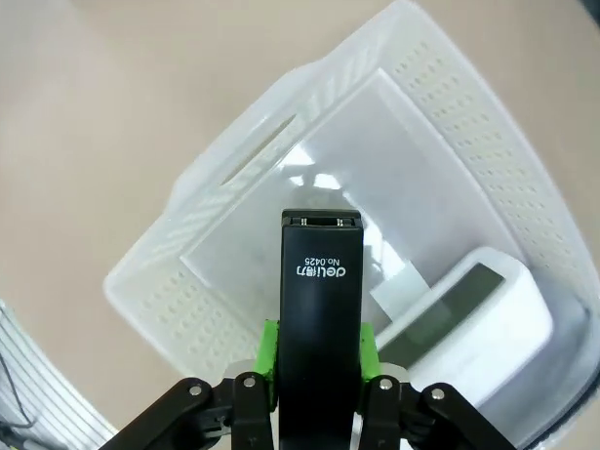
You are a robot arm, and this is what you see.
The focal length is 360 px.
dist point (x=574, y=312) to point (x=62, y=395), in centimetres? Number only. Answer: 60.4
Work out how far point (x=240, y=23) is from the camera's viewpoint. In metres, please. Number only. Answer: 0.219
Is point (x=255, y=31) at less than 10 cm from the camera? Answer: no
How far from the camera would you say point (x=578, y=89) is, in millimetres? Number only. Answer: 193
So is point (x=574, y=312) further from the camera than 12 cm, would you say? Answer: yes
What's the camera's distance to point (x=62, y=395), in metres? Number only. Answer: 0.403
